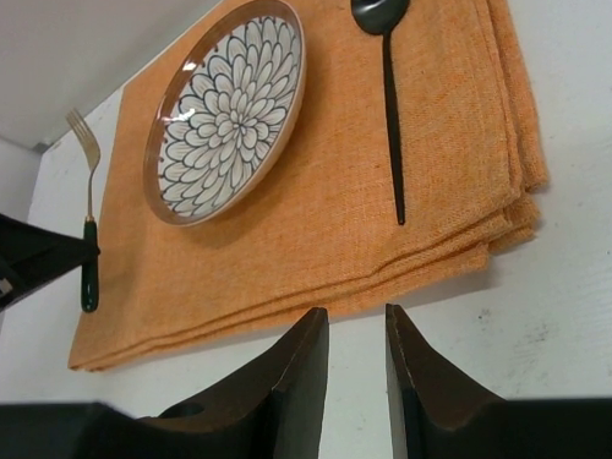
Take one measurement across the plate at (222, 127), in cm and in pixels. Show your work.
Real span ~ 19.8 cm
Edge pixels: (177, 224), (279, 0)
Apparent span = sqrt((279 - 177)**2 + (224 - 0)**2) = 246 px
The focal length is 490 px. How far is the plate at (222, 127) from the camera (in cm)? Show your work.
Depth = focal length * real span / apparent span = 490 * 19.8 / 246 = 39.4 cm
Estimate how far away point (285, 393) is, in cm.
8.5
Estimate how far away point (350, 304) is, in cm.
29.4
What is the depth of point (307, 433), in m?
0.11
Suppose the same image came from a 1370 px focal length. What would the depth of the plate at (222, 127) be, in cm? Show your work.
Depth = focal length * real span / apparent span = 1370 * 19.8 / 246 = 110.3 cm
